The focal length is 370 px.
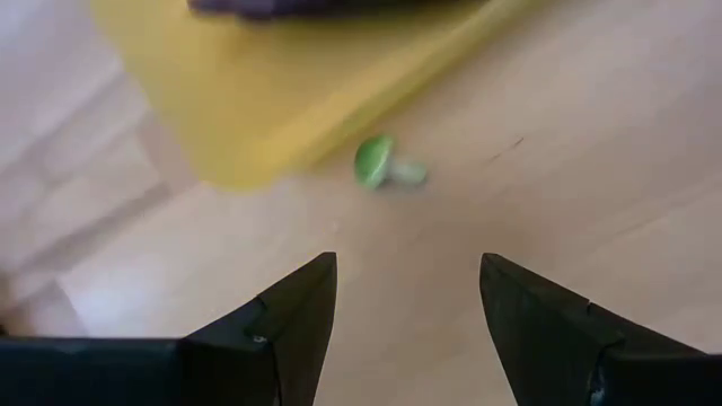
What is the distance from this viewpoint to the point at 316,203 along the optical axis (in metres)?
0.211

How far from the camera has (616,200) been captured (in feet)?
0.624

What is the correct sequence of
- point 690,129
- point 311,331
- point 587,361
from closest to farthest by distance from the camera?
point 587,361 → point 311,331 → point 690,129

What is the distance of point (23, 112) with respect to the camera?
22.7 centimetres

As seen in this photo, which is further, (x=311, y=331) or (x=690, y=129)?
(x=690, y=129)

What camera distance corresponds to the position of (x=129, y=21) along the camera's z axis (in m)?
0.209

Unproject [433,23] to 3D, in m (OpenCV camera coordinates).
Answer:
(0.037, -0.097, 0.191)

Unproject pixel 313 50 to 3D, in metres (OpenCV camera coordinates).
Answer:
(-0.028, -0.087, 0.201)

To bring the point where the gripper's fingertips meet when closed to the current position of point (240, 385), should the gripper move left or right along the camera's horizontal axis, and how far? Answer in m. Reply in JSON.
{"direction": "left", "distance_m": 0.026}

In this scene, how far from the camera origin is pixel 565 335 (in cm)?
6.1

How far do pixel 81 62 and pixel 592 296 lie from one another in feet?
1.069

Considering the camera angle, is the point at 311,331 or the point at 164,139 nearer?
the point at 311,331

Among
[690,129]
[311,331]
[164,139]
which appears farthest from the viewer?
[164,139]

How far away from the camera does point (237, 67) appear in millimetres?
207

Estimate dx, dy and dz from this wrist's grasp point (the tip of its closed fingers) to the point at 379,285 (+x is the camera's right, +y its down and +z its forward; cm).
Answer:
(-0.1, 2.7, 10.2)

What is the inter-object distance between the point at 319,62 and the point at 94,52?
139 millimetres

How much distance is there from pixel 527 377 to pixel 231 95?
0.661ft

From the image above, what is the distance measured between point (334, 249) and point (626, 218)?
0.520 feet

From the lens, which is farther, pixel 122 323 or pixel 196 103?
pixel 122 323

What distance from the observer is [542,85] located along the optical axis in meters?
0.188

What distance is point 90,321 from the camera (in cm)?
23.9

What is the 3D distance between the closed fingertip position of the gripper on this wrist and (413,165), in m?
0.102

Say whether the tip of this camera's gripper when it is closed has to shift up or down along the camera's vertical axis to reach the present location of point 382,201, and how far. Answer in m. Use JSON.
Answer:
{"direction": "up", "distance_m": 0.022}

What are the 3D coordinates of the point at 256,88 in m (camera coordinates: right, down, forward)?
(-0.061, -0.067, 0.207)

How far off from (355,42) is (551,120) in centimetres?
11.1

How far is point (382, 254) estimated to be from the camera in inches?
8.25

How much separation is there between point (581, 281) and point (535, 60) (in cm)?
12.1
